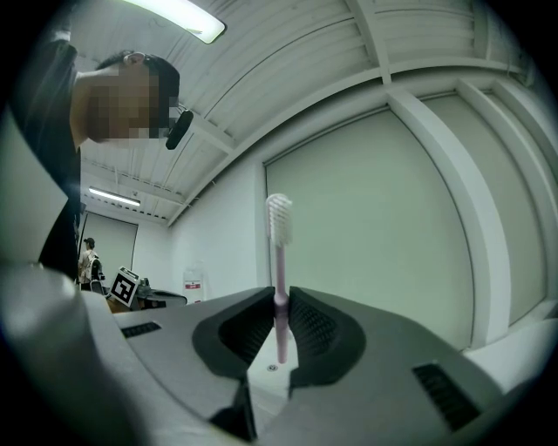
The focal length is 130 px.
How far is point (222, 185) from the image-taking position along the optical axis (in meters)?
1.830

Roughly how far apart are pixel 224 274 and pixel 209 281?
1.272 feet

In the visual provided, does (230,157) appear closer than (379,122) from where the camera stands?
No

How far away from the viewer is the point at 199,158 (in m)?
1.703

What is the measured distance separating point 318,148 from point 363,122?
0.526m

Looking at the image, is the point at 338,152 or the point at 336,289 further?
the point at 338,152

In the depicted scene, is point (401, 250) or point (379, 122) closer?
point (401, 250)

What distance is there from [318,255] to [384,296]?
538 millimetres

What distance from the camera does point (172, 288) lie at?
2637mm

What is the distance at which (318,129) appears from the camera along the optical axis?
118.1 cm

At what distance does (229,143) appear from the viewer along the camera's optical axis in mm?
1442

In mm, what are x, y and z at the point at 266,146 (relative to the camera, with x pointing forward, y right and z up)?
(1413, -167, 892)

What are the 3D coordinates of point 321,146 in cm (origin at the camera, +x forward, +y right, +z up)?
(118.5, 41.0, 76.4)

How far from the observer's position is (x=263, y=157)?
151.2 cm

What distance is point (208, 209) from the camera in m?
1.941

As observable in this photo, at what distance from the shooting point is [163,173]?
1.819m

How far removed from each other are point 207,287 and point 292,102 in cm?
237.4

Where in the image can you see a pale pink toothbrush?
(279, 253)
